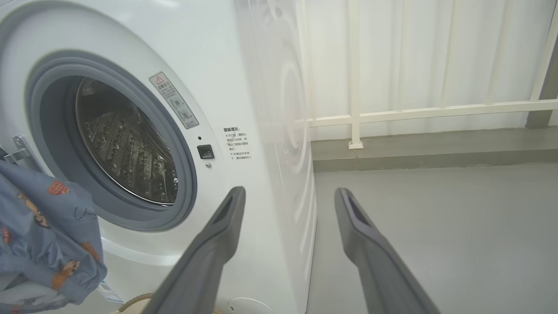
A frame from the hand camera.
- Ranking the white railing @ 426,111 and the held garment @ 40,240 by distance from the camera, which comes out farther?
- The white railing
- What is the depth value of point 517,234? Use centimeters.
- 62.2cm
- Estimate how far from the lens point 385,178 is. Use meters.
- 1.006m
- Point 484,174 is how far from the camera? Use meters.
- 0.895m
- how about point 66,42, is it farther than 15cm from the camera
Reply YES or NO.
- YES
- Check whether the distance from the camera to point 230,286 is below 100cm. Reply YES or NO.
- YES
